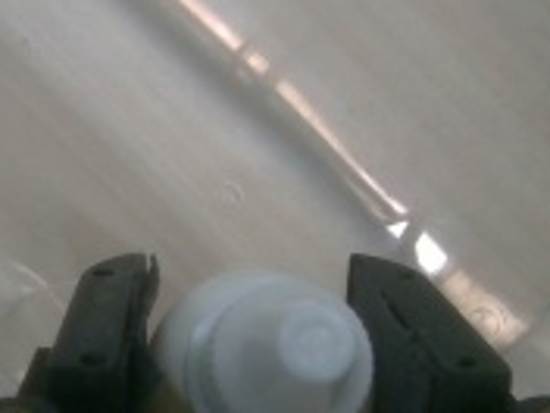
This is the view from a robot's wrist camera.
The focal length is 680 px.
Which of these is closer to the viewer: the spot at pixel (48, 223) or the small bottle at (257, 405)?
The small bottle at (257, 405) is closer to the camera.
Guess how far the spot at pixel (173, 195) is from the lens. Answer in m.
Roughly 0.16 metres.
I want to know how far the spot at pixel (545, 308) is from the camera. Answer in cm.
That's 17 centimetres.
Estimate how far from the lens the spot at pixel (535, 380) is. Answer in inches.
Approximately 7 inches.
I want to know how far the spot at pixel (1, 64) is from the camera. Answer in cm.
That's 16 centimetres.
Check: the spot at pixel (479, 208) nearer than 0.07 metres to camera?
No
